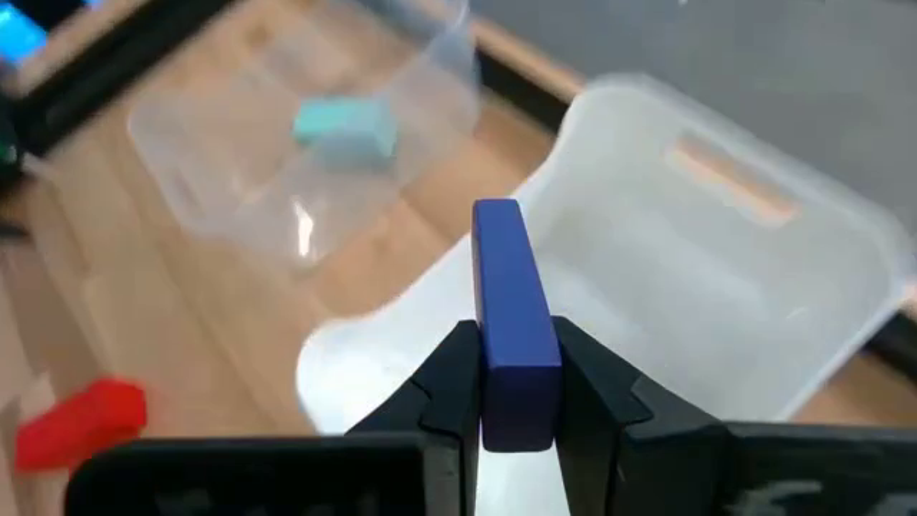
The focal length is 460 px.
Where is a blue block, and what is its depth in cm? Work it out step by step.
Pixel: (520, 403)
Edges: (481, 326), (552, 323)
Apparent size = √((552 - 481)² + (326 - 323)²) = 71 px
Real size ≈ 1.4 cm
Depth = focal length · real size / apparent size = 460 · 1.4 / 71 = 9.1 cm
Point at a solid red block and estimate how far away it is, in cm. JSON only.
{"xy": [96, 420], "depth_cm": 26.6}
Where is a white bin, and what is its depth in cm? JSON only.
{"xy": [724, 264], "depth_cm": 23.5}
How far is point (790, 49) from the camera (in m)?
0.28
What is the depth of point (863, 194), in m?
0.24
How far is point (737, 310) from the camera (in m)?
0.23
